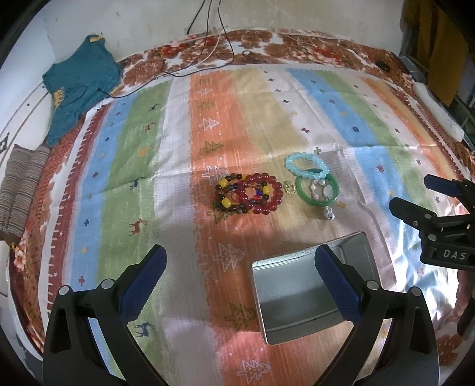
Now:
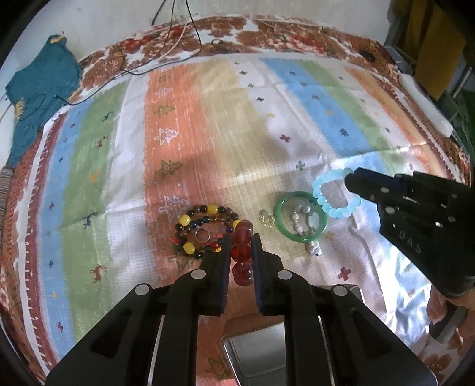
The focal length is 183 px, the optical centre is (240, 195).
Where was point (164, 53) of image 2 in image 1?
[200, 60]
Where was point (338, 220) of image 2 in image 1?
[349, 195]
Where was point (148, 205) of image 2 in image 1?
[193, 172]
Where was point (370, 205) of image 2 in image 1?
[377, 187]
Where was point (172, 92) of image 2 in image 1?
[212, 92]
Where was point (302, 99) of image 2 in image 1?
[320, 102]
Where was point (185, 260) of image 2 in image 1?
[221, 214]
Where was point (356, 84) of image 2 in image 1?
[370, 92]
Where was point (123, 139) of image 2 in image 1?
[171, 125]
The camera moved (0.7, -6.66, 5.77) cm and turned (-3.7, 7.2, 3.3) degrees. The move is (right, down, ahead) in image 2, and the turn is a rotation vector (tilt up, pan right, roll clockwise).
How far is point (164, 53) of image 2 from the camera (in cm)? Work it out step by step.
In image 1: (200, 60)
Lens distortion: too large to triangulate
Depth by eye: about 41.9 cm
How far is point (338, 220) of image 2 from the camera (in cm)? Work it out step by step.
In image 1: (349, 195)
Lens distortion: too large to triangulate
Depth by eye: about 23.7 cm
